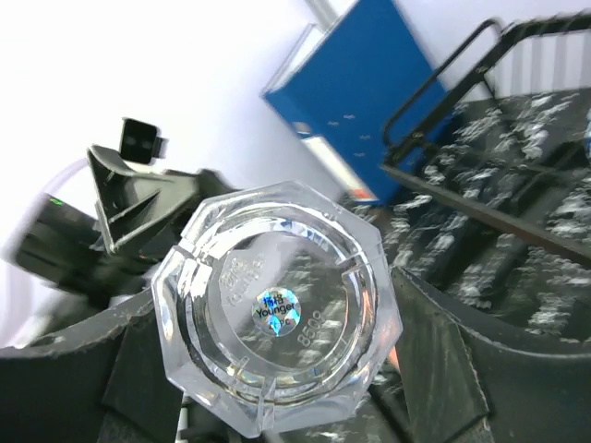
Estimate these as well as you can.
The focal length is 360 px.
farther target (point <440, 175>, point <558, 179>) = point <440, 175>
point <378, 44> range from camera = 66.3cm
depth at point <178, 26> = 67.7cm
additional distance point <203, 143> beyond point <442, 107> = 36.1cm
